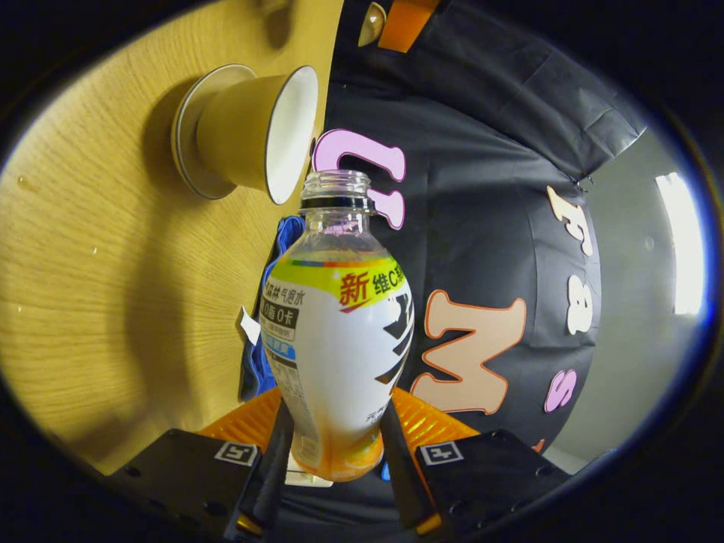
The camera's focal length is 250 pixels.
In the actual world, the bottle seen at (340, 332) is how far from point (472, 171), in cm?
94.3 cm.
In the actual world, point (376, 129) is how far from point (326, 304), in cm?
88.6 cm.
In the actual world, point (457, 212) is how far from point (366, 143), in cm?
39.5 cm.
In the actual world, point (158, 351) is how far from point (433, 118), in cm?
107.3 cm.
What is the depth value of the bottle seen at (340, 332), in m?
0.072 m.
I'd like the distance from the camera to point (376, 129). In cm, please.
73.2 cm.
